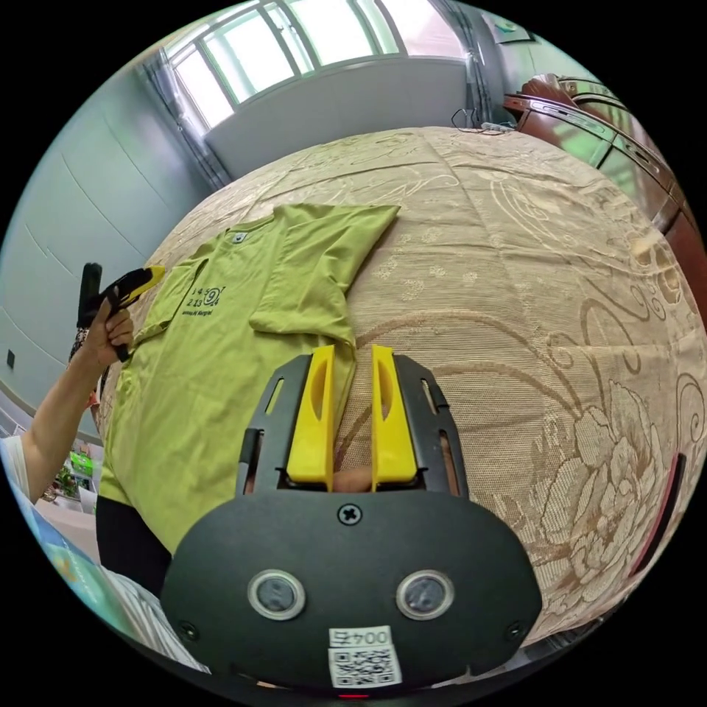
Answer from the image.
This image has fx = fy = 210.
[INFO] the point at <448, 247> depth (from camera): 23.9 cm.
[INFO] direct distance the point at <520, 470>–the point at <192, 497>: 34.4 cm.
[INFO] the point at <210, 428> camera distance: 20.7 cm.
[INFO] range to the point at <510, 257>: 21.2 cm.
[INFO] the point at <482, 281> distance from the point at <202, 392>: 38.7 cm.
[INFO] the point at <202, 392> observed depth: 23.6 cm.
